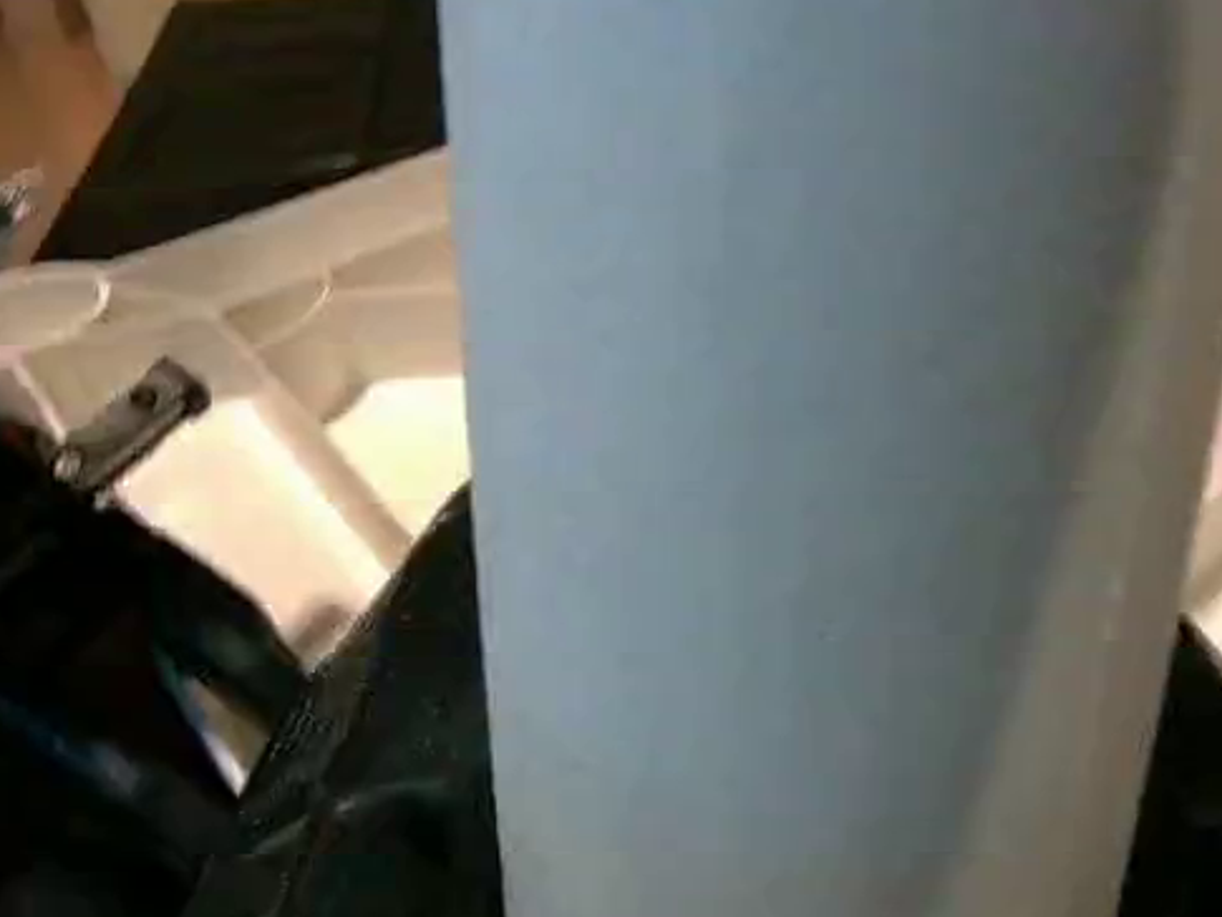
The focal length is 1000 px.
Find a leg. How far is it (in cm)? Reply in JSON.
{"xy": [805, 411], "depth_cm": 5.0}
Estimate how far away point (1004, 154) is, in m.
0.045
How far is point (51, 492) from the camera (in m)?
0.227
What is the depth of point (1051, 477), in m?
0.052
